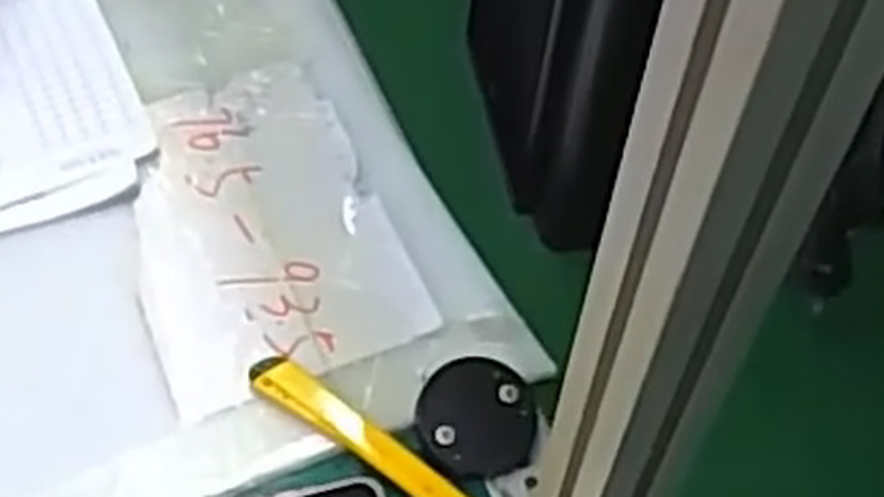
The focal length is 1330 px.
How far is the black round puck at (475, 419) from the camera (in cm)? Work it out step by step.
Opposite edges: (413, 420), (538, 420)
True size ≈ 6.2 cm
Size in pixels = 538 - 413 = 125 px
Distance = focal length · true size / size in pixels = 1330 · 6.2 / 125 = 66.0 cm
